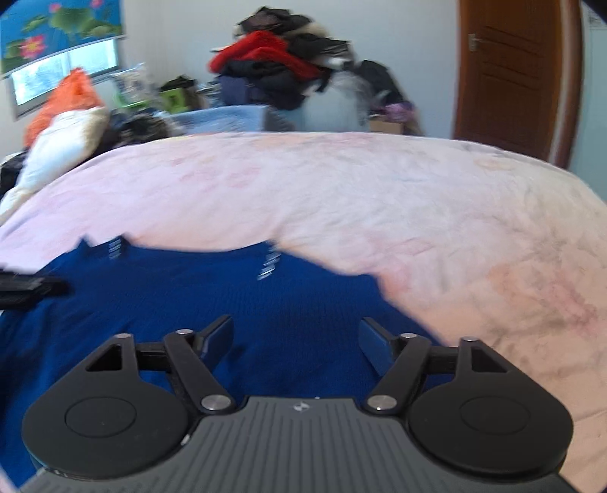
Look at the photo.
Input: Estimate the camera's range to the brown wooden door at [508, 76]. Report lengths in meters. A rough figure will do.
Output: 1.31 meters, roughly.
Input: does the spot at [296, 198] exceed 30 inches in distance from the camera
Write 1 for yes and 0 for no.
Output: 0
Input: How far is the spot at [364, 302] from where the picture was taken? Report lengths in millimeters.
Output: About 190 millimeters.
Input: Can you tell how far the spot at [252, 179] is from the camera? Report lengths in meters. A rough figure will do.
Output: Its depth is about 0.37 meters.
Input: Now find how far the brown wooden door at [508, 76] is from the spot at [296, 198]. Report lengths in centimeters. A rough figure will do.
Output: Best guess: 220 centimeters.
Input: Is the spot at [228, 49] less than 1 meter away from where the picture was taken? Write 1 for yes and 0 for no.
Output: 0
